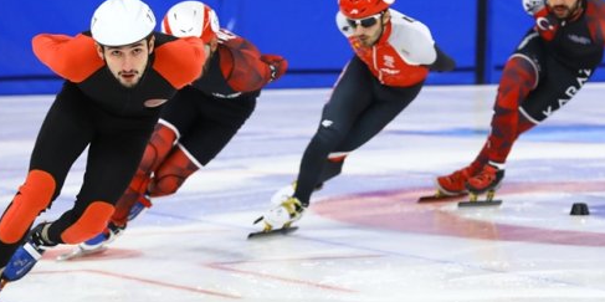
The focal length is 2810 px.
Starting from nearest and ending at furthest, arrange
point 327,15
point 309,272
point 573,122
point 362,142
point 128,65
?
point 128,65 → point 309,272 → point 362,142 → point 573,122 → point 327,15

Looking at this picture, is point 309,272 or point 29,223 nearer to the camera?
point 29,223

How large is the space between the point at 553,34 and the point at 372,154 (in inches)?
193

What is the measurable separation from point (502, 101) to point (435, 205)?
0.74 meters

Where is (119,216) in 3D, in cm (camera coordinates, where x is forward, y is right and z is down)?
(1364, -89, 32)

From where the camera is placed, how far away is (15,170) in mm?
19379

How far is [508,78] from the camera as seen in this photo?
1624 cm

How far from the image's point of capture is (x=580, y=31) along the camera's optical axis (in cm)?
1604

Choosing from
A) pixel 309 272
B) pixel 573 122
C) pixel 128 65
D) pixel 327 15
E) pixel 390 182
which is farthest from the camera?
pixel 327 15

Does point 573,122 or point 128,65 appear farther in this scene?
point 573,122

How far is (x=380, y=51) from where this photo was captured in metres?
14.5

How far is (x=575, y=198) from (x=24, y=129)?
8.56m

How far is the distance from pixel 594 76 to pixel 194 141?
2126cm

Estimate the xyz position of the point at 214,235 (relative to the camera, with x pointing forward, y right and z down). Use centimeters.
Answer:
(1462, -46, 44)

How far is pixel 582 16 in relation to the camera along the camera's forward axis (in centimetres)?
1607

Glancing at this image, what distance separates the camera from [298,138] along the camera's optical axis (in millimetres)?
23143

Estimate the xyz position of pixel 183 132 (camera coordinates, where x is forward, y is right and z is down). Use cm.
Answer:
(1411, -60, -9)

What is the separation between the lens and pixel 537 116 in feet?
54.6

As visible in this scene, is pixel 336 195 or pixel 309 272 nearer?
pixel 309 272

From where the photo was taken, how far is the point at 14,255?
11.0 m

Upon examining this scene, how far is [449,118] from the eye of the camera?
26.3m

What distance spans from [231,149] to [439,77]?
13.0m

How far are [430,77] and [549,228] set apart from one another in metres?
19.5
